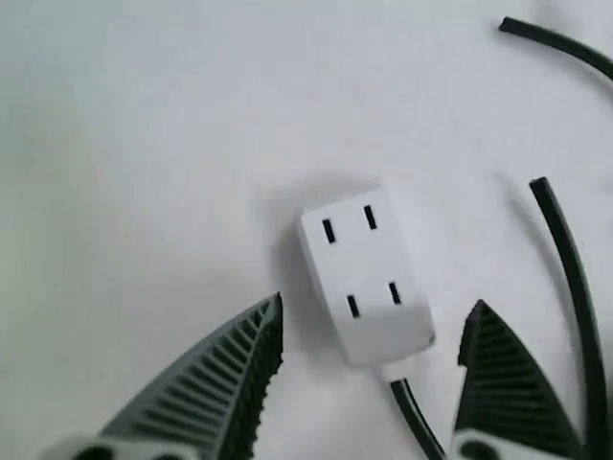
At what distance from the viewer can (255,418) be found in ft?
0.313

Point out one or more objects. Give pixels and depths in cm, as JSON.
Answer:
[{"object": "outlet socket", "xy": [363, 282], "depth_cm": 12.2}]

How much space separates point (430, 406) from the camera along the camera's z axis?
0.148 metres

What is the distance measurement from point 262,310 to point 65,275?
3.01 inches

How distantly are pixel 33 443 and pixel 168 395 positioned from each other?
100mm

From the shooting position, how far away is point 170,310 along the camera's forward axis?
0.149 metres

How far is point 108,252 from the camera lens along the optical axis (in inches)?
5.86

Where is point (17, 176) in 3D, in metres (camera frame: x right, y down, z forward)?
(-0.095, -0.016, 0.149)

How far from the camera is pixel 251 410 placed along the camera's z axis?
93mm

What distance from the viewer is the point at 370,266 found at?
0.122 meters

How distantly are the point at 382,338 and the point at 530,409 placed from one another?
46mm

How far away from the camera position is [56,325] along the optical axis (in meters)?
0.149

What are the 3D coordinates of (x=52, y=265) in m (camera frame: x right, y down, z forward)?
(-0.083, 0.014, 0.149)

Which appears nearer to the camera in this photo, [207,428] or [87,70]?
[207,428]

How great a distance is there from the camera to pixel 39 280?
149mm

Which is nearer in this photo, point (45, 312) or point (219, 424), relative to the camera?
point (219, 424)

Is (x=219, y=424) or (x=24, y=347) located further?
(x=24, y=347)
